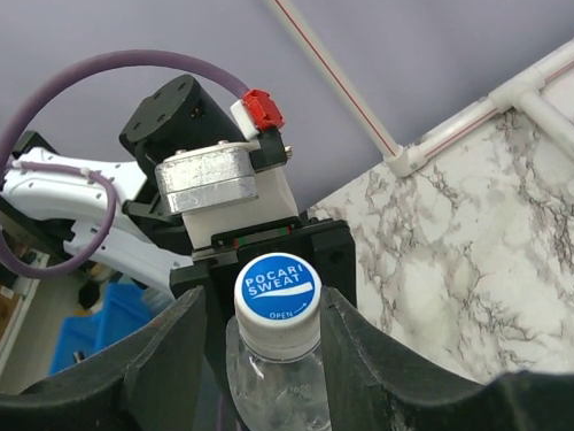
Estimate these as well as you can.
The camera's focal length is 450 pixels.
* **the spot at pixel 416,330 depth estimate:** 0.54 m
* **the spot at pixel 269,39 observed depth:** 0.67 m
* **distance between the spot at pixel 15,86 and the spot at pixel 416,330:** 0.66 m
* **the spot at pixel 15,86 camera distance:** 0.66 m
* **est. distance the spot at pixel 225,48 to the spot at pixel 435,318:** 0.47 m
